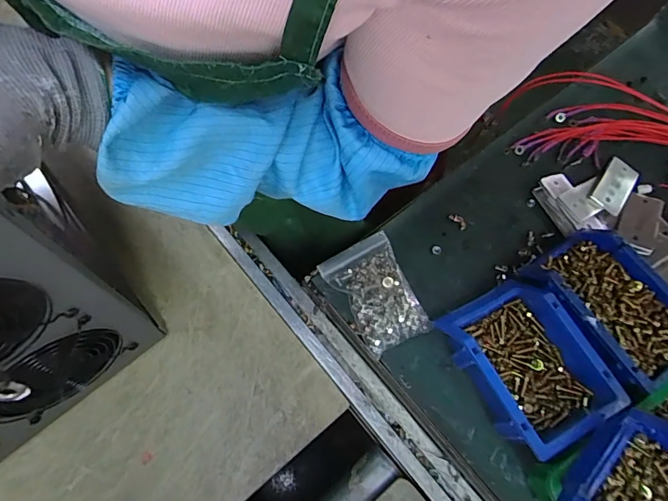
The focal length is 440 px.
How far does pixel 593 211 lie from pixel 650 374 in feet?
0.683

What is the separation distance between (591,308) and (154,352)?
46.8cm

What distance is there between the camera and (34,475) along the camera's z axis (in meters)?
0.439

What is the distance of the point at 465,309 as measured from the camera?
0.474 metres

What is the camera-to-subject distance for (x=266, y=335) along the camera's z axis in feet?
1.656

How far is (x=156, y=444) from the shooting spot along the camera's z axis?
1.495 ft

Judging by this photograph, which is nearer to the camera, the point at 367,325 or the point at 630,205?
the point at 367,325

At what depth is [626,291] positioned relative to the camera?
46.1 cm

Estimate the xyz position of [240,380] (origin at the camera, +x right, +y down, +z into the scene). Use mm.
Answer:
(-103, 142, 483)

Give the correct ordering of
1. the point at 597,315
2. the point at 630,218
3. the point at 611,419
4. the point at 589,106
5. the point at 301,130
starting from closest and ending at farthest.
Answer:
the point at 301,130 < the point at 611,419 < the point at 597,315 < the point at 630,218 < the point at 589,106

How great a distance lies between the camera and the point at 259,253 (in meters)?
0.549

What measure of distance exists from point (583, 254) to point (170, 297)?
1.554 ft

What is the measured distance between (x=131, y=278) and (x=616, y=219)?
60.4 centimetres

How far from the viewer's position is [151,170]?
0.245 meters

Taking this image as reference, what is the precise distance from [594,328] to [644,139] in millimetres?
335

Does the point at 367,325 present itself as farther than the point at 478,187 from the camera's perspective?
No

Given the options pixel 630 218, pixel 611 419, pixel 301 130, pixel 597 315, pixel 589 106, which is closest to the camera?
pixel 301 130

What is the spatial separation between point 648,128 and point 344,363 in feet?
1.732

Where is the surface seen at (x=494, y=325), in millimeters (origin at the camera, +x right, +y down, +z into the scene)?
(170, 80, 468)

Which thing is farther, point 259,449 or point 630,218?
point 630,218

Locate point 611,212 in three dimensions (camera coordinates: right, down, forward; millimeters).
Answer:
(356, -49, 565)

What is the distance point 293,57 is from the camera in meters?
0.191

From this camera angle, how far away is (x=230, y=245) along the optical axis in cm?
55.0
